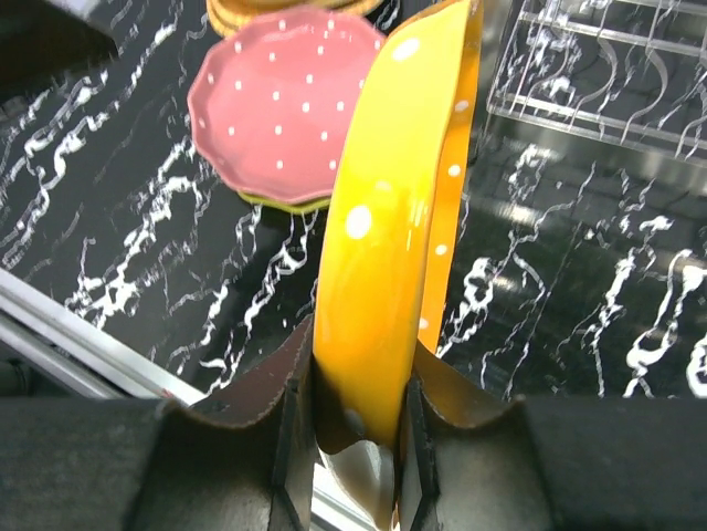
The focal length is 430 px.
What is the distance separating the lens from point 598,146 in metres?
0.37

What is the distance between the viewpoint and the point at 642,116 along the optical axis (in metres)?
0.37

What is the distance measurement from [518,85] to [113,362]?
0.44 meters

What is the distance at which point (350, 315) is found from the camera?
97 mm

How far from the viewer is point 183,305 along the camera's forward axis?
0.38m

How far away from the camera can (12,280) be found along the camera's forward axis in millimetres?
412

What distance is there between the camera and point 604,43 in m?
0.40

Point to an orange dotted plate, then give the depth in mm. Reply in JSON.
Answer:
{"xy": [388, 221], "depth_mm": 91}

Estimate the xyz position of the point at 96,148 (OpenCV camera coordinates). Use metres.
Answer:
(-0.271, -0.126, 0.444)

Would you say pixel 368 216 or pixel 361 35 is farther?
pixel 361 35

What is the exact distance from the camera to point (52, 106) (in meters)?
0.47

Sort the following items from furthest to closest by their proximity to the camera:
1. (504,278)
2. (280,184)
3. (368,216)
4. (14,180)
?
(14,180) → (280,184) → (504,278) → (368,216)

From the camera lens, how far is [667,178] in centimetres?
35.3

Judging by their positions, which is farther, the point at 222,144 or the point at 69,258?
the point at 69,258

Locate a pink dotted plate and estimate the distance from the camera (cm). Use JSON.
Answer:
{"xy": [287, 106], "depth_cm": 39.1}

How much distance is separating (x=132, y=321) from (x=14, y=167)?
23.4cm

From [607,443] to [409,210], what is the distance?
0.06 meters

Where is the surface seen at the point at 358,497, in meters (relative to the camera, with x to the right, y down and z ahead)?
(0.000, 0.060, 0.114)

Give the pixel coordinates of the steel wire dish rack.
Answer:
[597,66]

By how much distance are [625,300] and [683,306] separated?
4.0cm
